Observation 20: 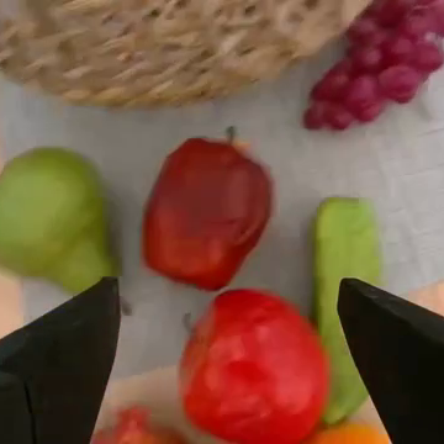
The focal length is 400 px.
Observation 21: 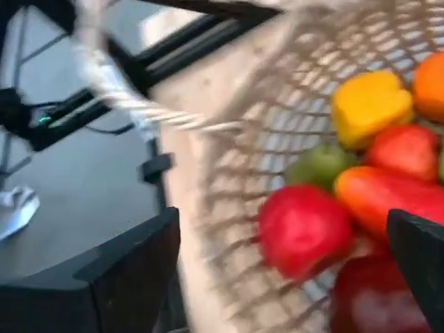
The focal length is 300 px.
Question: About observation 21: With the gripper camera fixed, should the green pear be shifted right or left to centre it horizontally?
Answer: Left

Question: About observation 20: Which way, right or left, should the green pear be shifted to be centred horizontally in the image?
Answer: Right

